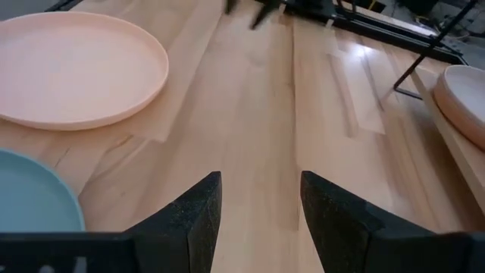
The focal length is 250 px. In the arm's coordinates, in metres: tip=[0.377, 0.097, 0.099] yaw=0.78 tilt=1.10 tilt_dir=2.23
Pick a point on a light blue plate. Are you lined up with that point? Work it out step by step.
Light blue plate: pixel (31, 199)
Where the gripper would land if lowered straight down: (220, 253)
Offset right in the picture ≈ -0.141 m
Offset up in the picture ≈ 0.024 m
Picture right, in the arm's axes = (cos(yaw), sin(yaw)) = (cos(0.78), sin(0.78)) = (0.711, 0.703)
Picture up, in the arm's axes = (-sin(yaw), cos(yaw)) = (-0.703, 0.711)
Move = offset right * picture right + offset up * picture up = -0.141 * (0.711, 0.703) + 0.024 * (-0.703, 0.711) = (-0.117, -0.082) m
Target = tip + move = (0.377, 0.097) + (-0.117, -0.082) = (0.260, 0.015) m
Length of the move = sqrt((-0.117)^2 + (-0.082)^2) = 0.143 m
Lined up (within 0.02 m)? 0.143 >= 0.02, so no
